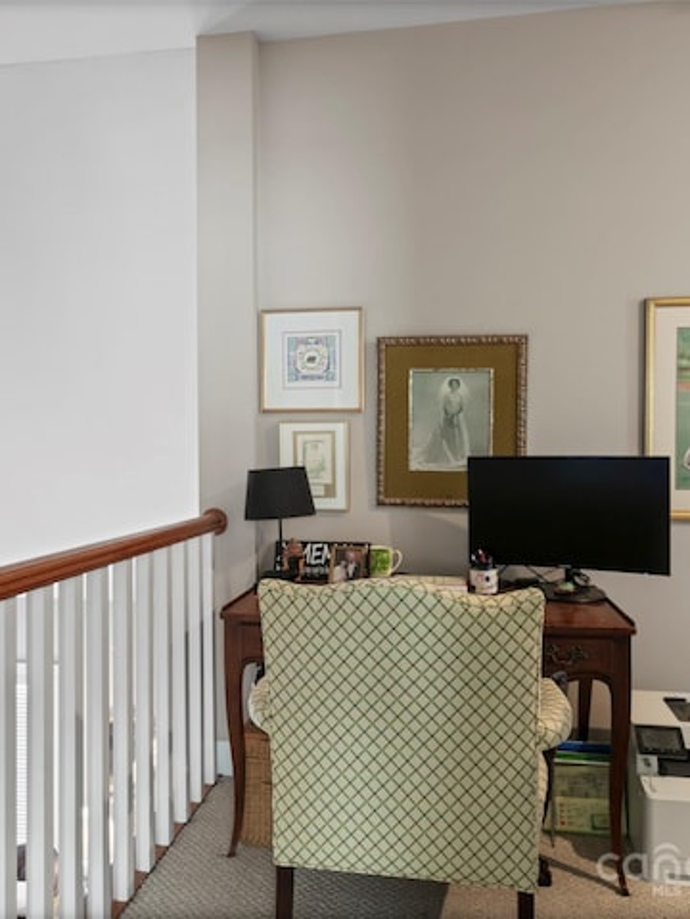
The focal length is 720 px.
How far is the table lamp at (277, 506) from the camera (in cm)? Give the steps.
Edges: (280, 467), (280, 553)
Actual size ≈ 29.8 cm
Size in pixels = 553 - 467 = 86 px
Distance from the camera = focal length * actual size / size in pixels = 720 * 29.8 / 86 = 249.5 cm
